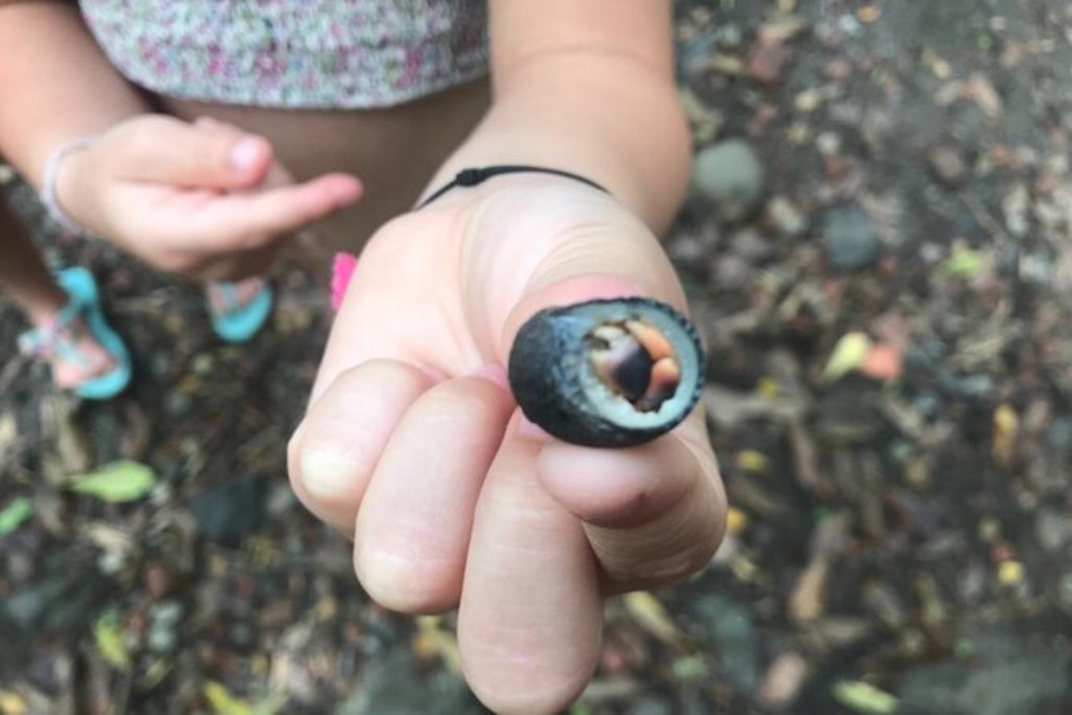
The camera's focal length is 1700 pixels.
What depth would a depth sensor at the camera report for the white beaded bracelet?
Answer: 28.7 inches.
